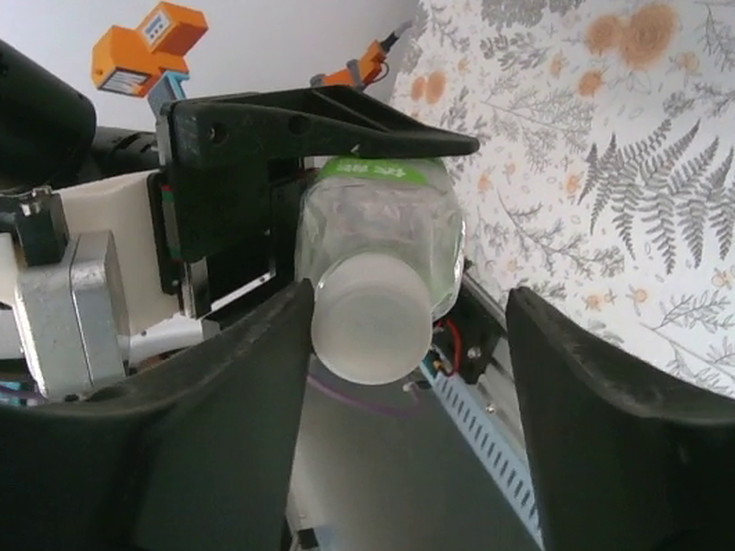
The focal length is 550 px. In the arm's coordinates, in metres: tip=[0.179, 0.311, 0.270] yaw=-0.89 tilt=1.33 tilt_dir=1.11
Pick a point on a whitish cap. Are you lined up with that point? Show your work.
Whitish cap: at (373, 317)
Where the gripper would land if lowered vertically: (410, 294)
Offset right in the picture ~ 0.004 m
Offset up in the picture ~ -0.007 m
Picture right, in the arm's axes = (cos(yaw), sin(yaw)) = (cos(-0.89), sin(-0.89)) = (0.629, -0.777)
Picture up, in the arm's axes = (-sin(yaw), cos(yaw)) = (0.777, 0.629)
Move = offset right * picture right + offset up * picture up = 0.004 * (0.629, -0.777) + (-0.007) * (0.777, 0.629) = (-0.003, -0.008) m
Goal = tip + move = (0.179, 0.311) + (-0.003, -0.008) = (0.176, 0.303) m
Length of the move = sqrt((-0.003)**2 + (-0.008)**2) = 0.009 m
Lined up (within 0.02 m)? 0.009 < 0.02, so yes
